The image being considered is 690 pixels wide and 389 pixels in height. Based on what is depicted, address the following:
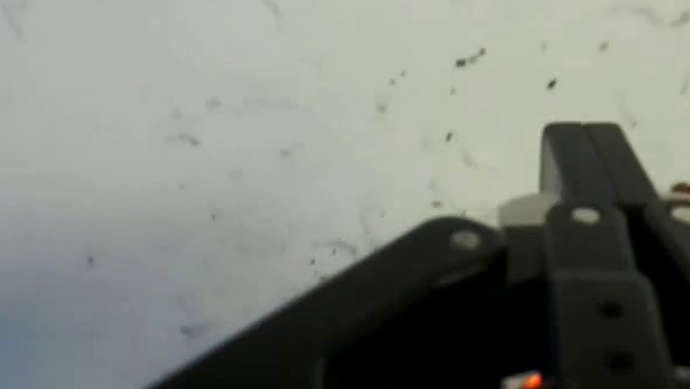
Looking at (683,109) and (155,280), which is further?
(155,280)

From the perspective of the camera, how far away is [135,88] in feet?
1.016

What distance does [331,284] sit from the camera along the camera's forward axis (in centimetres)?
11.4

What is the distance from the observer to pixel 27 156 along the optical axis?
0.323m

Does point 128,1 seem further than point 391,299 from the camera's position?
Yes

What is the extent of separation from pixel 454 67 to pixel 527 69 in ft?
0.087

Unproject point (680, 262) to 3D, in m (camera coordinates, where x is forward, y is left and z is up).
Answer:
(0.115, -0.046, -0.009)

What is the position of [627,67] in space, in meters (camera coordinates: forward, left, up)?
(0.301, -0.102, 0.046)

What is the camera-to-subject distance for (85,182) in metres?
0.328

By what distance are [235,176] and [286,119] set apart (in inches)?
1.19

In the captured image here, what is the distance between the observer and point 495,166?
0.321 metres

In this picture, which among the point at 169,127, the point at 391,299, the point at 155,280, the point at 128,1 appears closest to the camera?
the point at 391,299

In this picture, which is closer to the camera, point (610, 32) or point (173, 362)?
point (610, 32)

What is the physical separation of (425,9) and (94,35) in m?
0.113

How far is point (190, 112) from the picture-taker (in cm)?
31.3

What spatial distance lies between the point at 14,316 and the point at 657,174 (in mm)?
254

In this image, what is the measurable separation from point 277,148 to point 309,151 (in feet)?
0.038

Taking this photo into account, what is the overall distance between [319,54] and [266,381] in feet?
0.709

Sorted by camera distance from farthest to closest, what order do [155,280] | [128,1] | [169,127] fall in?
[155,280] > [169,127] > [128,1]

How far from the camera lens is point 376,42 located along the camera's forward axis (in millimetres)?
299

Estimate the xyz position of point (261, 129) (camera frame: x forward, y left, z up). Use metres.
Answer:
(0.316, 0.030, 0.024)

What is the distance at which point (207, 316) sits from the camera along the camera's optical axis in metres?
0.354

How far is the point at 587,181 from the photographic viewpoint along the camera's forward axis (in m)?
0.140
